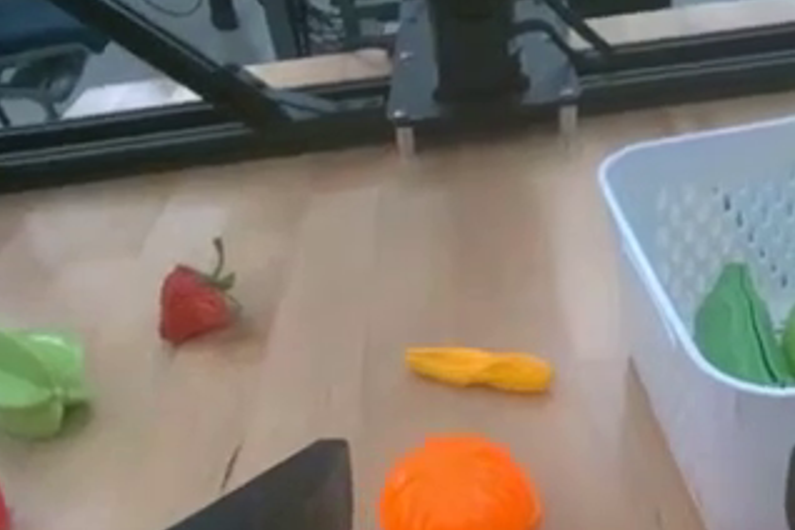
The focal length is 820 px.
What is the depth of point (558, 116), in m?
0.530
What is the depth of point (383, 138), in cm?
55.0
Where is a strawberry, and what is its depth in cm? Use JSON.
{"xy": [196, 303], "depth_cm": 38.9}
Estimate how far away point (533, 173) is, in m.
0.497
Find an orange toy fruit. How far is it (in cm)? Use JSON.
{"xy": [458, 511], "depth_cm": 25.9}
